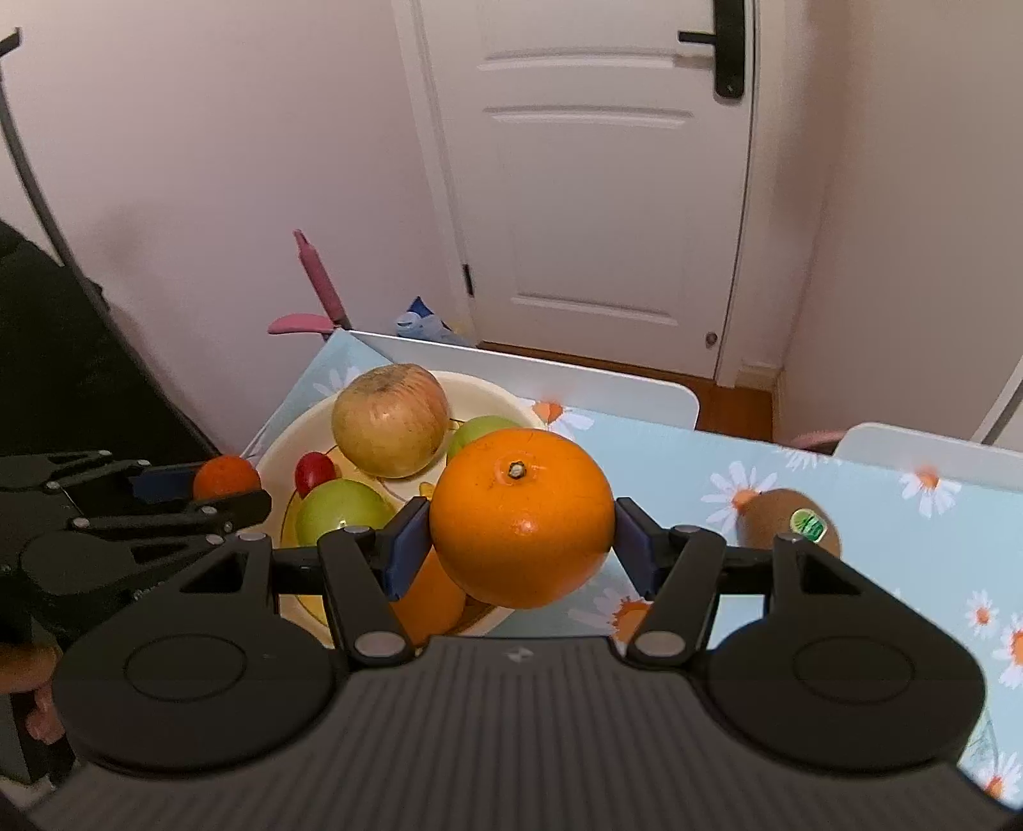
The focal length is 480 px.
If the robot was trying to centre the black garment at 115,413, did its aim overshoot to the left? no
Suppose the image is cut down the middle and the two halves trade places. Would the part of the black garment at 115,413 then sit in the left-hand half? no
